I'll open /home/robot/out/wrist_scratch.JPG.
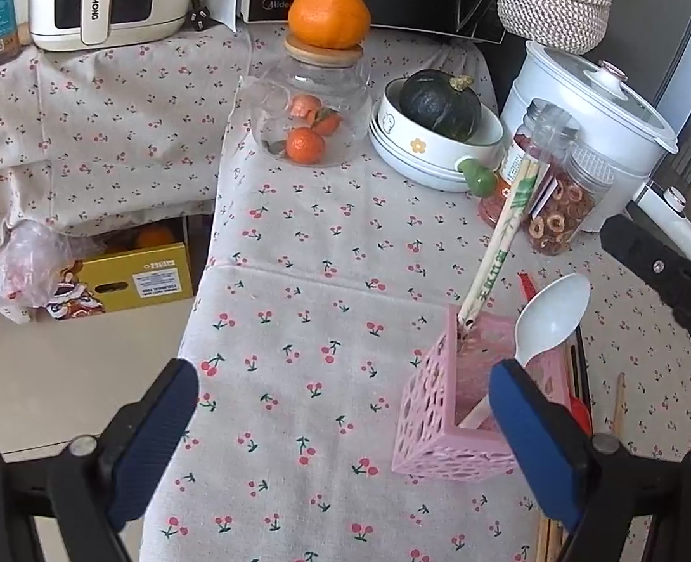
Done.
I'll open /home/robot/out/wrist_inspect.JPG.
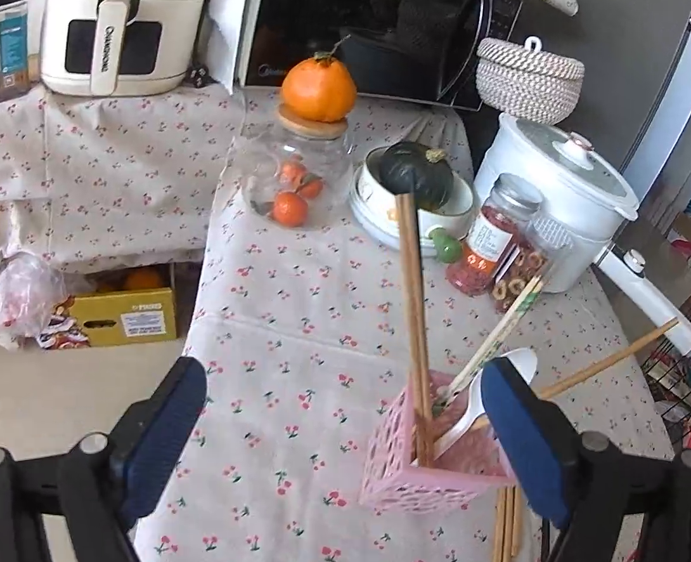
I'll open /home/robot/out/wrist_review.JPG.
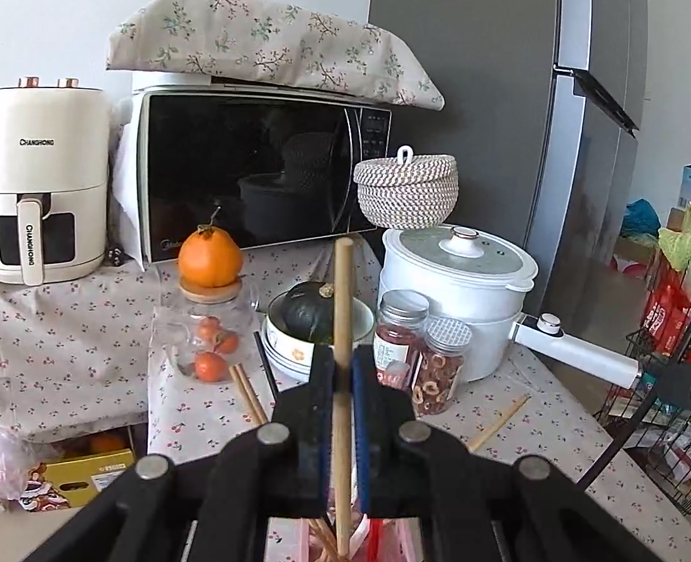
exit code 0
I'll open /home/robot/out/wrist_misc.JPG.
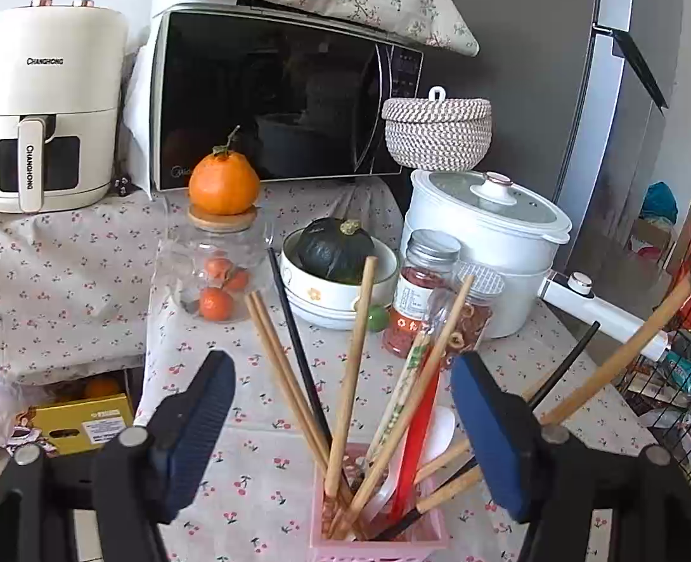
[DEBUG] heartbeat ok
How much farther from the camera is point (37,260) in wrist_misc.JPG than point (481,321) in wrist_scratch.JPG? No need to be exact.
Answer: 21 centimeters
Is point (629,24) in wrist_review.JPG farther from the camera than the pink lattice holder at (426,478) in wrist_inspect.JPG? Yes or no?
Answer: yes
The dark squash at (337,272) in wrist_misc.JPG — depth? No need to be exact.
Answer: 46 centimeters
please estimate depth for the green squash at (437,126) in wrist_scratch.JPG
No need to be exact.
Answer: 39 centimeters
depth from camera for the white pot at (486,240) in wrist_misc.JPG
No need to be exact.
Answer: 42 centimeters
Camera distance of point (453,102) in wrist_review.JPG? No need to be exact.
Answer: 77 centimeters
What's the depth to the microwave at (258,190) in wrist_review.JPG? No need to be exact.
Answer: 59 centimeters
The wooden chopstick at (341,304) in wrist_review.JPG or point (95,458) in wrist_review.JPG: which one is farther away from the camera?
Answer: point (95,458) in wrist_review.JPG
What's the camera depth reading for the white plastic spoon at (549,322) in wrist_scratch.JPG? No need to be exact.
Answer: 19 centimeters
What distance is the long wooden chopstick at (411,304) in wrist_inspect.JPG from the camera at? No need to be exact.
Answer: 20 centimeters
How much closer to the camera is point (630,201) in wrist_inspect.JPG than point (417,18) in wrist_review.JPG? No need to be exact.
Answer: 37 centimeters
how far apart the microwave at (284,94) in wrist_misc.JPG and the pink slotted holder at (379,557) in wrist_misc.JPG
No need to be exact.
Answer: 55 centimeters
